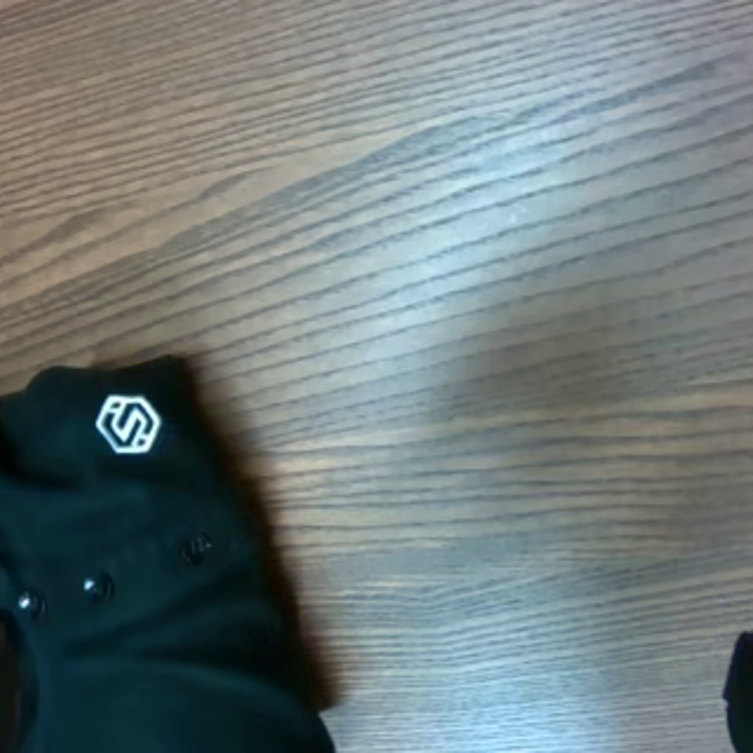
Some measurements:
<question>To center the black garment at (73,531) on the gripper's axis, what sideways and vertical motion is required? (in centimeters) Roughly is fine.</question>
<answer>12cm to the left and 11cm down</answer>
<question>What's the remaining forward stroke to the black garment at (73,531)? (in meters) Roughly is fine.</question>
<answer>0.19m</answer>
